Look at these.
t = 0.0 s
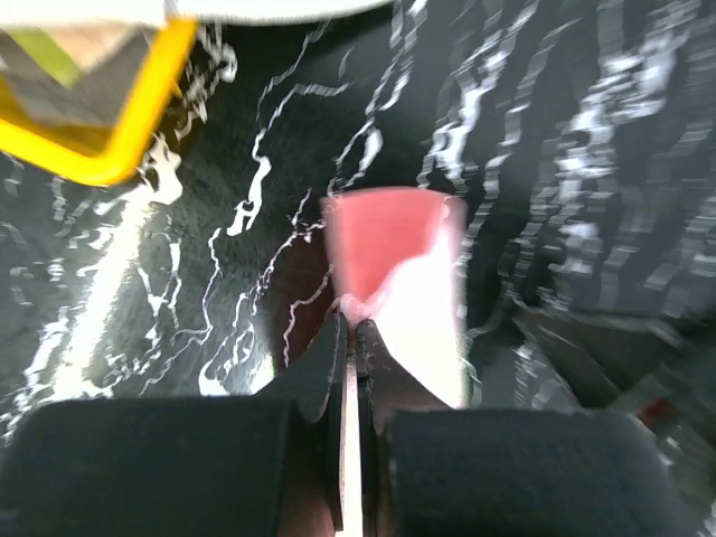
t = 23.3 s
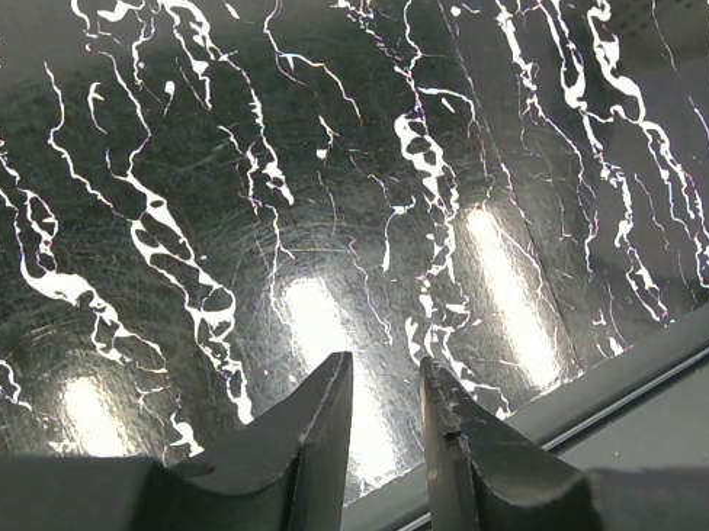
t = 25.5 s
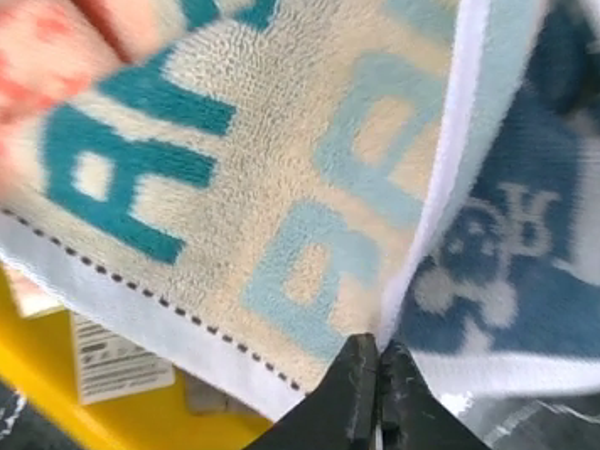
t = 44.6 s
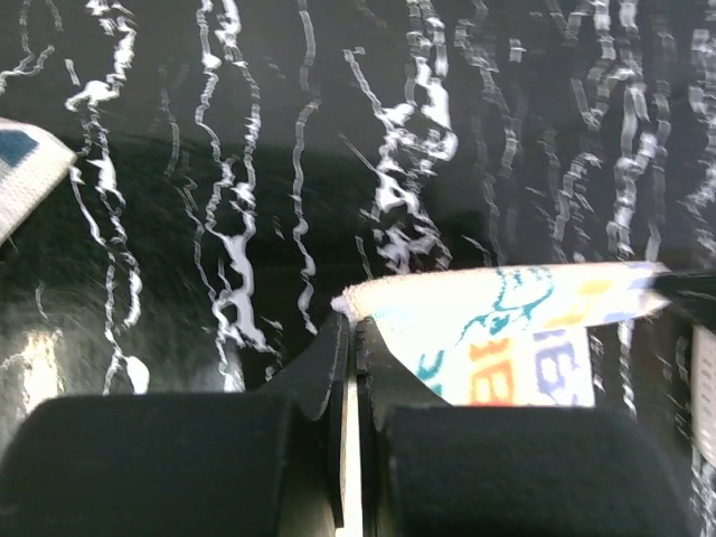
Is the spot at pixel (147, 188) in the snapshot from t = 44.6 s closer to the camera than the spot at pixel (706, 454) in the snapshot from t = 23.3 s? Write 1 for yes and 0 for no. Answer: 1
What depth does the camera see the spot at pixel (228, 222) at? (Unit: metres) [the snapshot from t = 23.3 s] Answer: Approx. 0.325 meters
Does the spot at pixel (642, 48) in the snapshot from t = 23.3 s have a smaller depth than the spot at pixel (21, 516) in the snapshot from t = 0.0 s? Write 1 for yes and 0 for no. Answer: 0
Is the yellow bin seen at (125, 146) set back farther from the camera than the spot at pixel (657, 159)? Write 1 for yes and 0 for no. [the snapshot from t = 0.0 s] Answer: 0
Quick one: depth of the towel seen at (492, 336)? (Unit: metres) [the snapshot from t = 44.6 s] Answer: Approx. 0.203 meters
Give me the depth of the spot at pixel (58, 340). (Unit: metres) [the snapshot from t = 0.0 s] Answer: Approx. 0.255 meters
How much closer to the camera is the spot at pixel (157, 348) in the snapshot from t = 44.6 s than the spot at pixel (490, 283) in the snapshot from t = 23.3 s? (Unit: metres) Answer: 0.144 meters
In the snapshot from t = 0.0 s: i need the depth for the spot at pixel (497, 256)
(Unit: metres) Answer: Approx. 0.324 meters
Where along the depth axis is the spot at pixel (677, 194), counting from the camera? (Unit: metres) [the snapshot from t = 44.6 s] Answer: Approx. 0.397 meters
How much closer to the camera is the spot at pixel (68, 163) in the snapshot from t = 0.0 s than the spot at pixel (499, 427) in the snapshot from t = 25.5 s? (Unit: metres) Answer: 0.066 meters
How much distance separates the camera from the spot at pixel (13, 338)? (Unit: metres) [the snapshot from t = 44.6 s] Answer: Approx. 0.192 meters
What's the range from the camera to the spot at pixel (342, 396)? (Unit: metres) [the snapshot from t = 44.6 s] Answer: Approx. 0.083 meters
